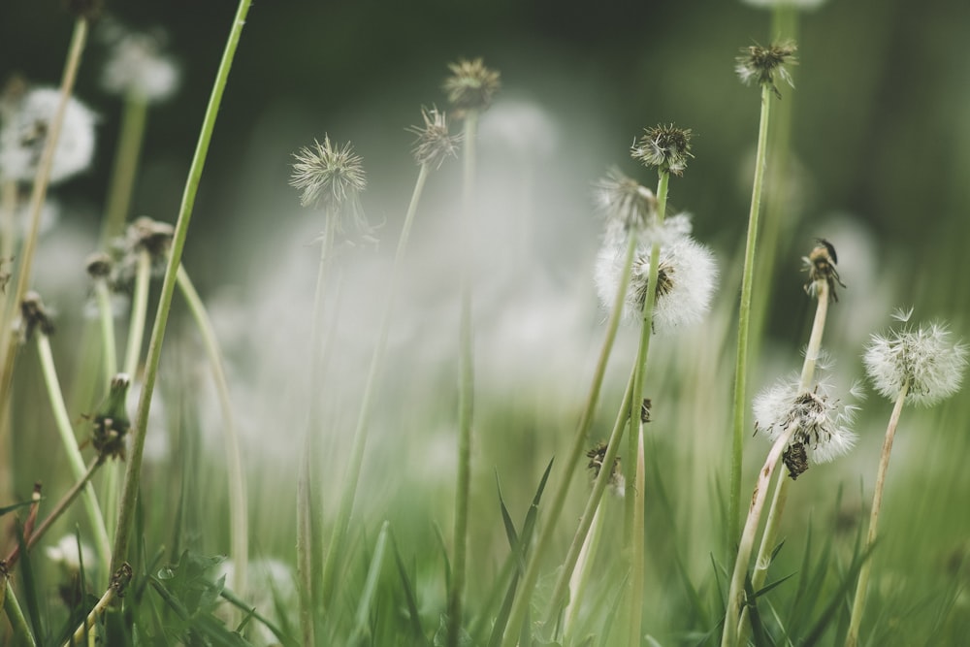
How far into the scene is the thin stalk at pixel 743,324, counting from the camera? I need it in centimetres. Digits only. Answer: 43.7
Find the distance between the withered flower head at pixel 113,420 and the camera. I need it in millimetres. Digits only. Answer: 464
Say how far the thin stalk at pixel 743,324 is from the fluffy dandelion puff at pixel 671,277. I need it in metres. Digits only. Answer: 0.038
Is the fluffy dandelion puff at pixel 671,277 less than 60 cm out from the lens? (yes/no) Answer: Yes.
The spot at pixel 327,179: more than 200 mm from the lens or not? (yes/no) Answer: Yes.
